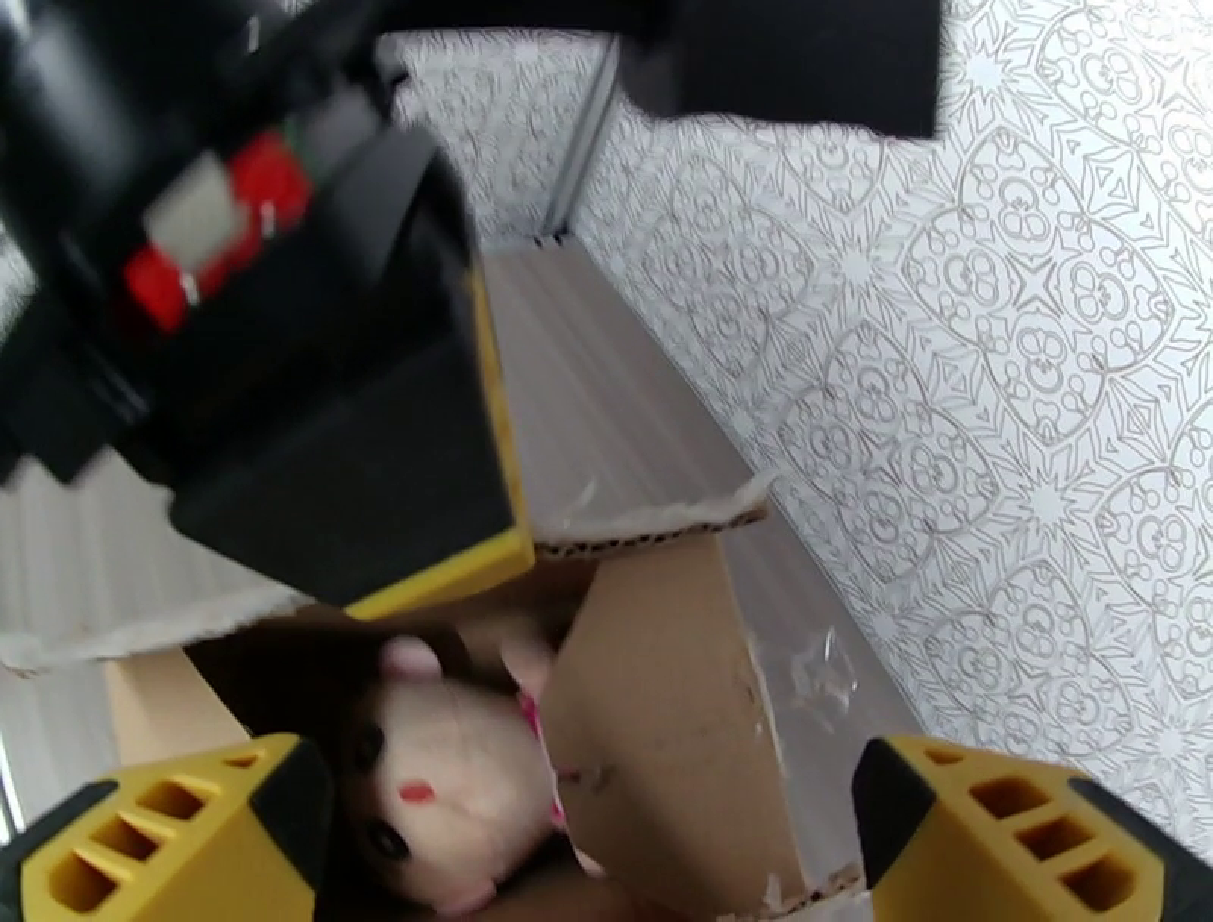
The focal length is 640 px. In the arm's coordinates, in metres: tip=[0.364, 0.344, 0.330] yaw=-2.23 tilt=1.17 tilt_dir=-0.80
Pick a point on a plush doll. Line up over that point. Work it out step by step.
Plush doll: pixel (448, 780)
Going straight down, the gripper lands at: (473, 842)
Gap right in the picture ≈ -0.012 m
Gap up in the picture ≈ 0.026 m
Picture right, in the arm's axes = (cos(yaw), sin(yaw)) = (cos(-2.23), sin(-2.23)) = (-0.612, -0.790)
Picture up, in the arm's axes = (-sin(yaw), cos(yaw)) = (0.790, -0.612)
Move = gap right · picture right + gap up · picture up = -0.012 · (-0.612, -0.790) + 0.026 · (0.790, -0.612) = (0.028, -0.006) m
Goal = tip + move = (0.364, 0.344) + (0.028, -0.006) = (0.392, 0.338) m
Distance to move = √(0.028² + (-0.006)²) = 0.029 m
Lined up to begin with (within 0.02 m)? 0.029 ≥ 0.02, so no
